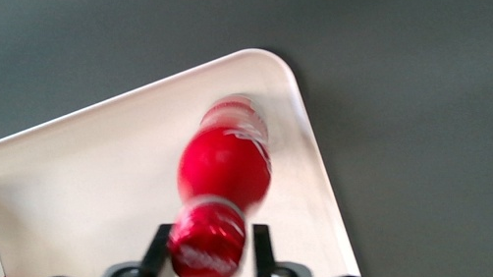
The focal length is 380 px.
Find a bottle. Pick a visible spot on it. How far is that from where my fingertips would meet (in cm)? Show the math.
Where the fingertips would meet: pixel (208, 245), depth ≈ 15.5 cm
Bottle: pixel (224, 168), depth ≈ 16.2 cm
Ahead = object depth - fingertip depth = 16.2 - 15.5 = 0.7 cm
Right of the fingertips ≈ 0.6 cm
Down from the fingertips ≈ -3.1 cm
Distance = sqrt(ahead^2 + right^2 + down^2) = sqrt(0.7^2 + 0.6^2 + (-3.1)^2) = 3.2 cm
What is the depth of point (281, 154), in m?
0.308
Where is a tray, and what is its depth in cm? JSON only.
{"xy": [78, 188], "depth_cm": 33.2}
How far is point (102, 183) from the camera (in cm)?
32.9
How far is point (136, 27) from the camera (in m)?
0.309
